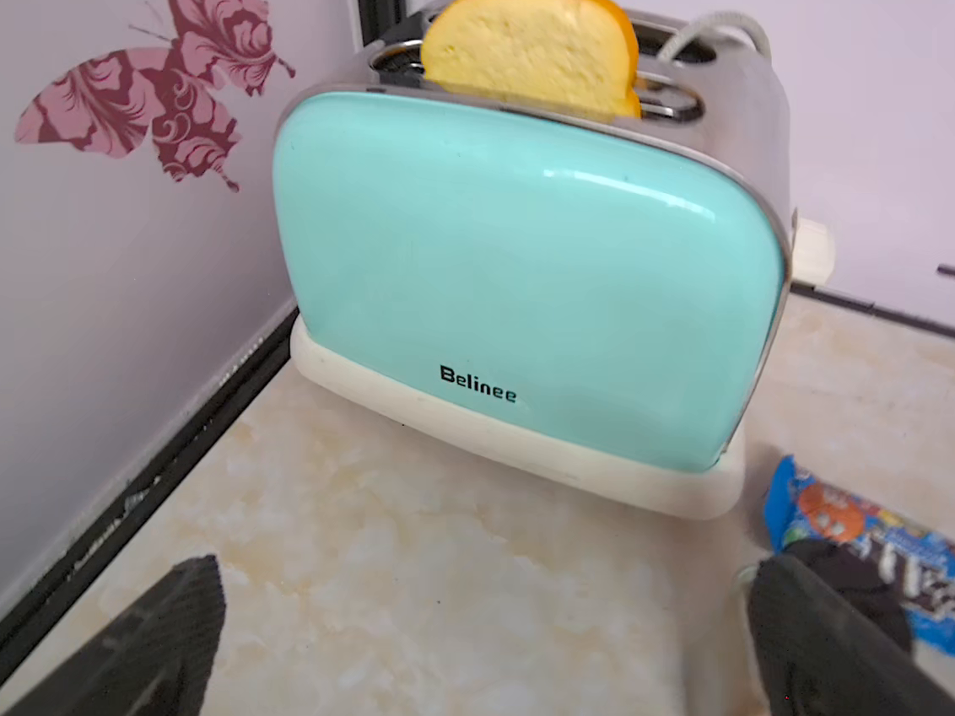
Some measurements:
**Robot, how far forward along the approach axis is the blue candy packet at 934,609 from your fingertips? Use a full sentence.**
The axial distance from the jaws to the blue candy packet at 934,609 is 10.5 cm.

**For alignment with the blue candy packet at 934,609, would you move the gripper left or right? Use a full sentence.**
Compared with the jaws, the blue candy packet at 934,609 is off to the right.

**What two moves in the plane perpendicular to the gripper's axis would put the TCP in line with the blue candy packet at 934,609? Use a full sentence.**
The alignment correction needed for the blue candy packet at 934,609 in the tool frame is 21.2 cm to the right and 16.0 cm down.

